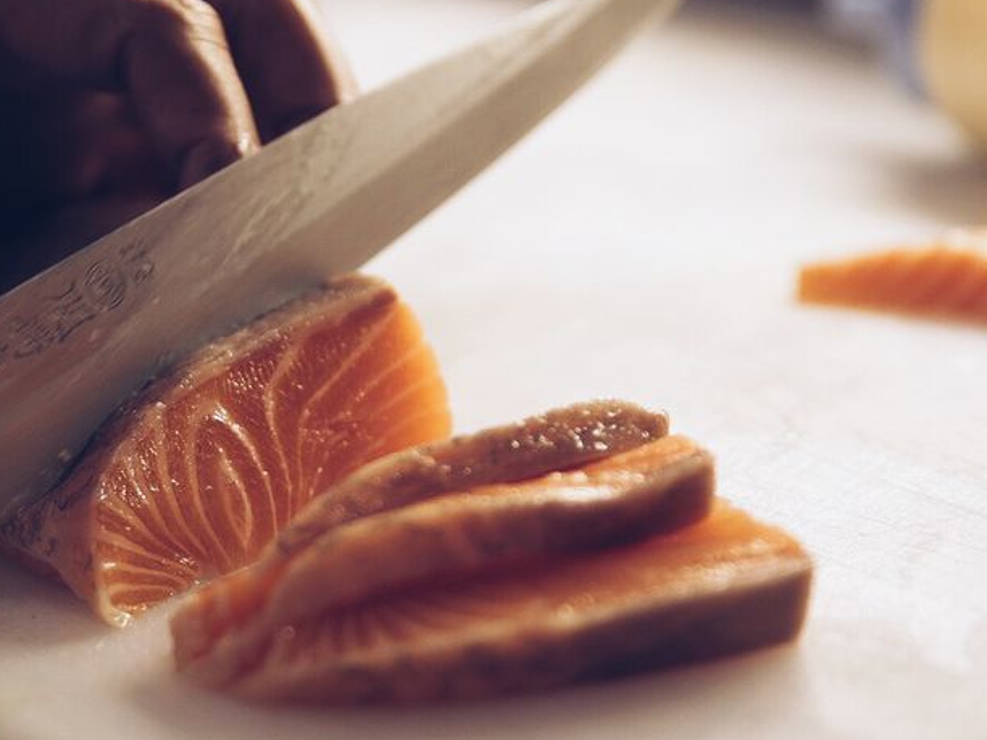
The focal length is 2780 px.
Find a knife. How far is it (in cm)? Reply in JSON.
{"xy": [134, 308], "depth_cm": 49.6}
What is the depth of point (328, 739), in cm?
44.8
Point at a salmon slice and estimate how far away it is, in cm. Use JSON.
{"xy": [549, 619], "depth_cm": 44.6}
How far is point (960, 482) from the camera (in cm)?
50.6
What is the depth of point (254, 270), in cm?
50.7
